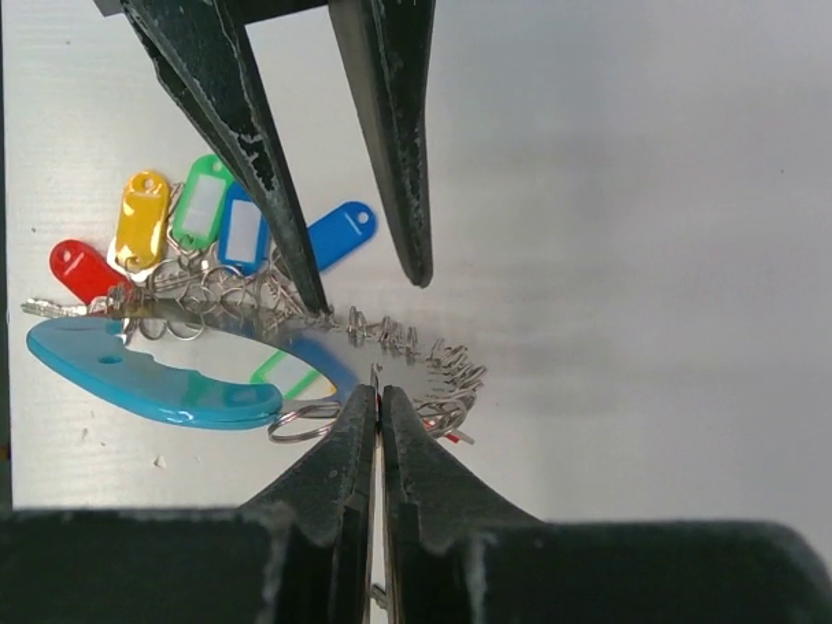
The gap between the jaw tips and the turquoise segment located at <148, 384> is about 6.6 cm.
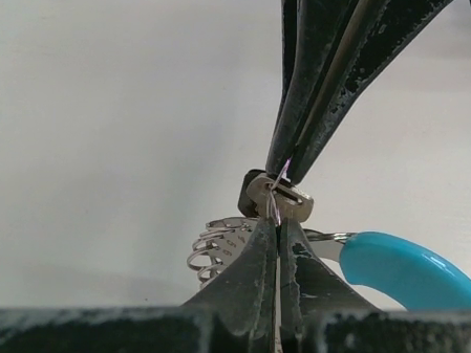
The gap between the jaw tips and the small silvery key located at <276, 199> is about 1.1 cm.
